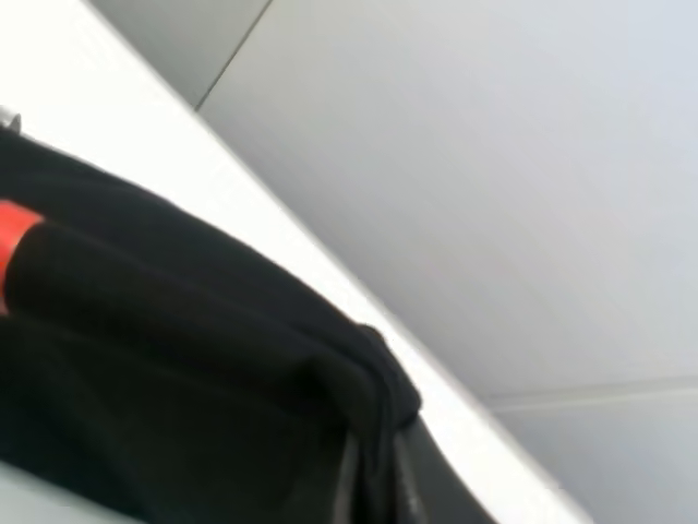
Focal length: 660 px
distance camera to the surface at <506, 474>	47.3 centimetres
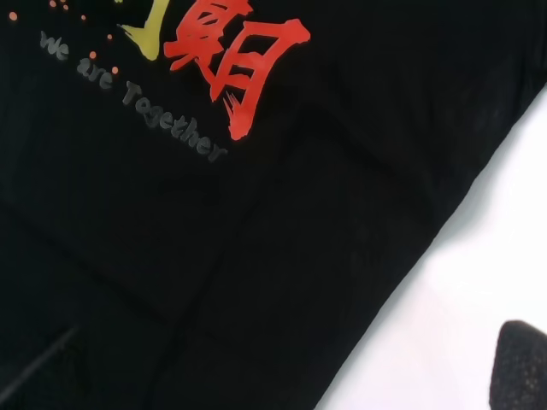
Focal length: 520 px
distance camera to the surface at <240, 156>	27.4 centimetres
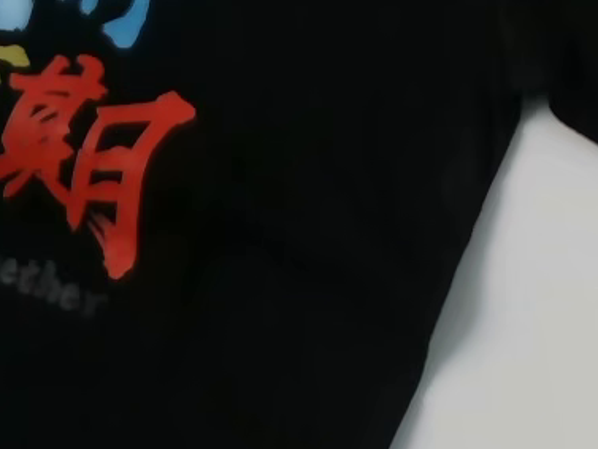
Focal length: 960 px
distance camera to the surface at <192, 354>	33.0 centimetres
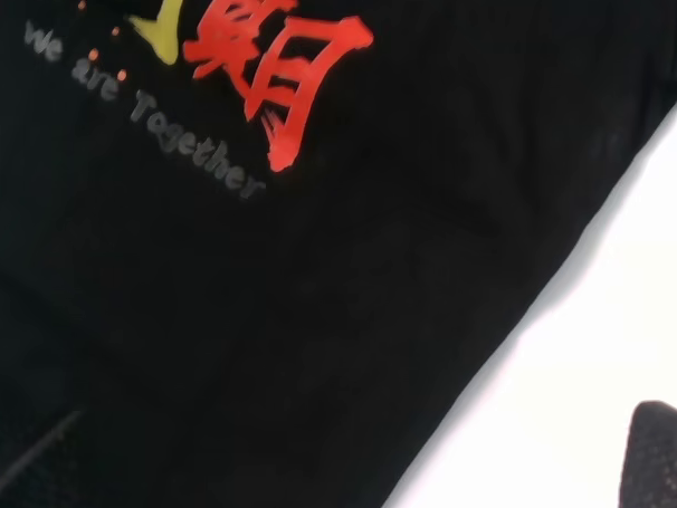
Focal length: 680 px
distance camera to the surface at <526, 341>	25.8 centimetres
